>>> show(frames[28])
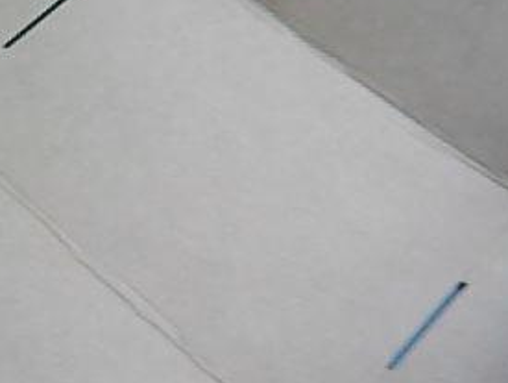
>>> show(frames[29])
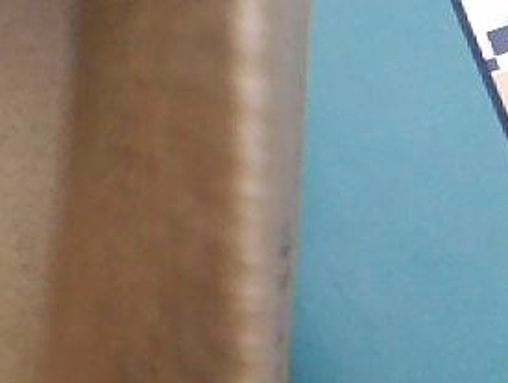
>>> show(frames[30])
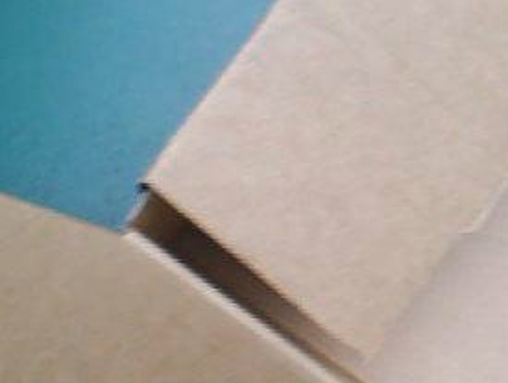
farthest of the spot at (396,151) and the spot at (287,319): the spot at (287,319)
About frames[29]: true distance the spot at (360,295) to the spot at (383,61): 64 mm
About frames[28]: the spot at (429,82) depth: 517 mm
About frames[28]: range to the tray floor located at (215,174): 491 mm
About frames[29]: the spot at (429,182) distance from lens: 250 mm
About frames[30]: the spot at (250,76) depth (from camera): 275 mm
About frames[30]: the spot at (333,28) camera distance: 281 mm
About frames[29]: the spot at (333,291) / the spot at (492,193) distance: 50 mm
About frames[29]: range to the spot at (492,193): 249 mm
